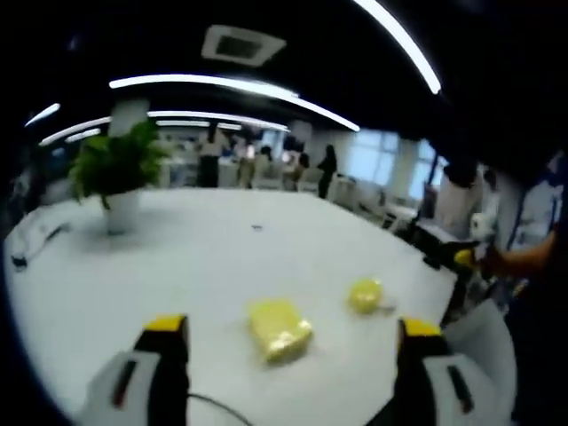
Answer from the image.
Q: Out of the surface at 372,135 and the surface at 335,359, which is closer in?
A: the surface at 335,359
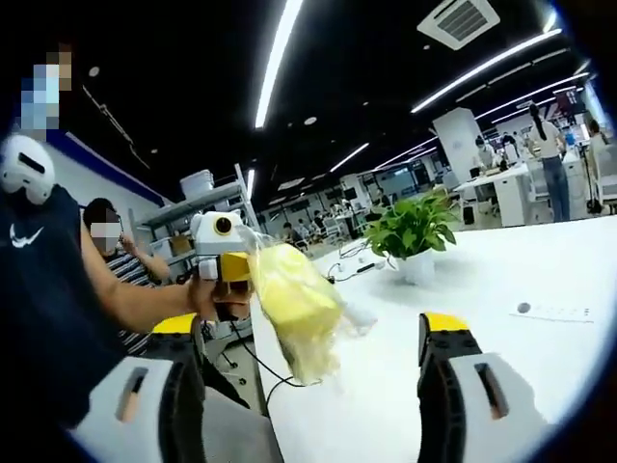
Q: Out of the surface at 348,270 and the surface at 203,173, which is closer in?
A: the surface at 348,270
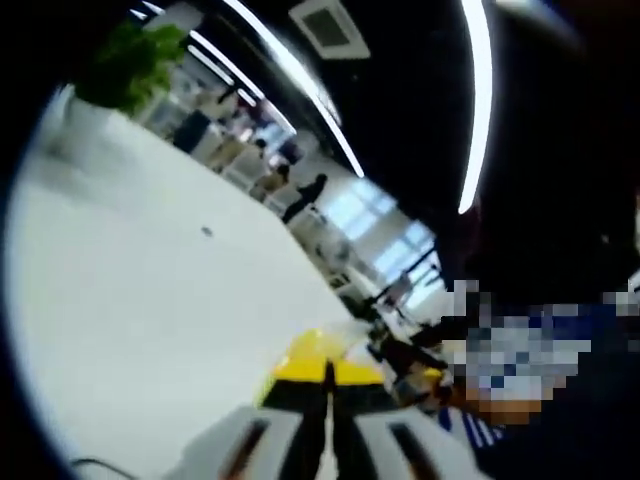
Q: Out of the surface at 339,287 and the surface at 255,358, which is closer in?
A: the surface at 255,358
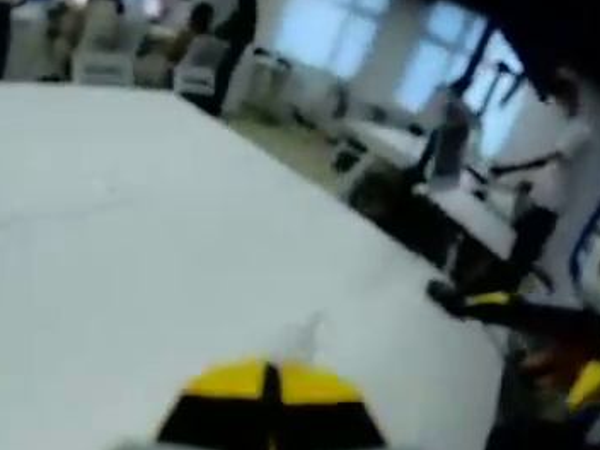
Q: Out of the surface at 166,263 and the surface at 258,58, which is closer in?
A: the surface at 166,263
